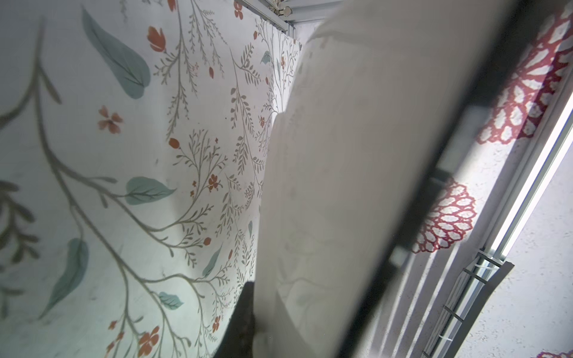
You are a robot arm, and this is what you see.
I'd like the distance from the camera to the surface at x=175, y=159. roughly 5.1 inches
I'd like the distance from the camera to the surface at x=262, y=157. roughly 10.6 inches
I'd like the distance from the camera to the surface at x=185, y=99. roughly 5.2 inches
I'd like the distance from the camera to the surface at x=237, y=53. roughly 7.2 inches
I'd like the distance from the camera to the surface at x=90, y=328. roughly 3.7 inches
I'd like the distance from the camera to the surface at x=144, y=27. roughly 4.0 inches
